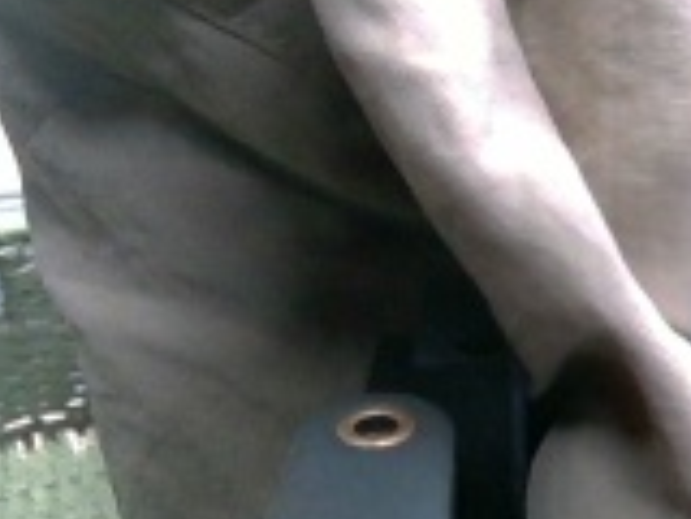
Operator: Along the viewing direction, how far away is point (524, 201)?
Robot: The camera is 7.7 cm from point (524, 201).
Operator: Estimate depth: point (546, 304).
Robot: It's about 7.9 cm away.
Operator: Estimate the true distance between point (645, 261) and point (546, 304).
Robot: Roughly 1.1 cm in a straight line.
